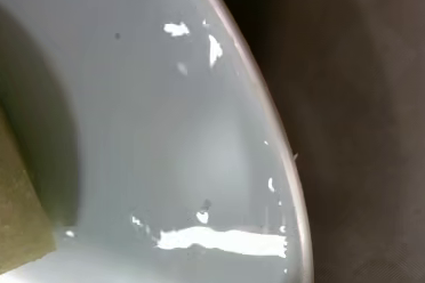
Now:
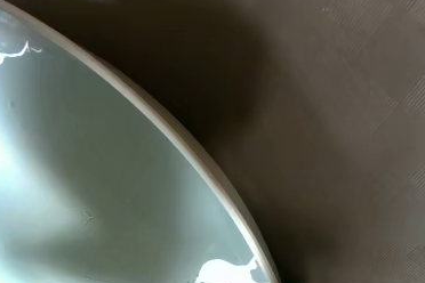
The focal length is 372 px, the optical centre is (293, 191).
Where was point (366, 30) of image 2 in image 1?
out of view
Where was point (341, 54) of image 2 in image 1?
out of view
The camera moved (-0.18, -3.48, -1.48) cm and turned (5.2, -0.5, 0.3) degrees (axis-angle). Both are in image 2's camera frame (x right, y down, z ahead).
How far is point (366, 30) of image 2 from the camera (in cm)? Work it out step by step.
Same point in image 1: out of view, so can't triangulate
Depth ≈ 7.1 cm
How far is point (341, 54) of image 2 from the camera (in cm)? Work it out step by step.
Same point in image 1: out of view, so can't triangulate
Depth ≈ 7.3 cm
